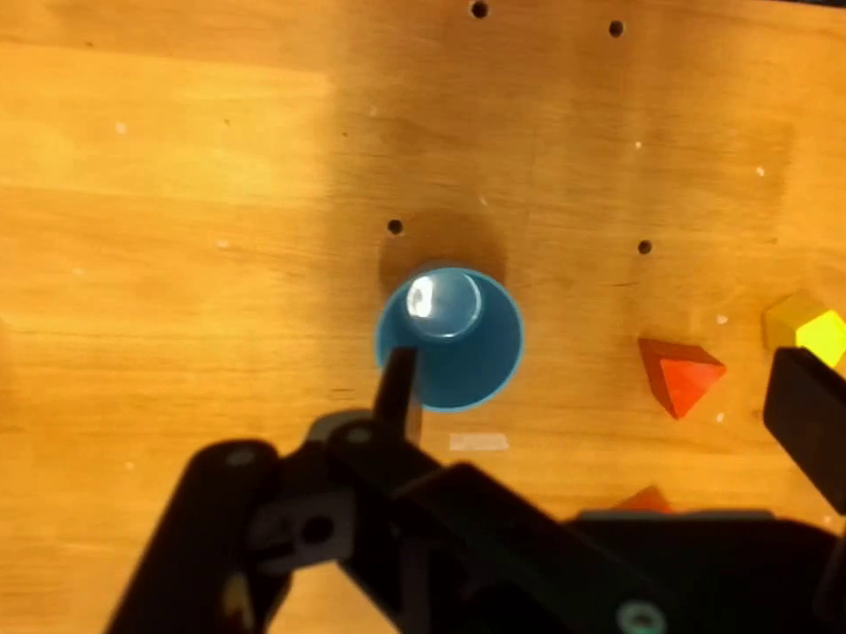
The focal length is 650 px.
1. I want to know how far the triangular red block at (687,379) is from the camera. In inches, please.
16.5
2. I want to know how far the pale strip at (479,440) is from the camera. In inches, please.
17.6
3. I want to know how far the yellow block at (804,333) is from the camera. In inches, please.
16.8
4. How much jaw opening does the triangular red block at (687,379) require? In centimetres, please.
5.5
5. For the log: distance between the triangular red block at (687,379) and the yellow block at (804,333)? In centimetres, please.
8.6
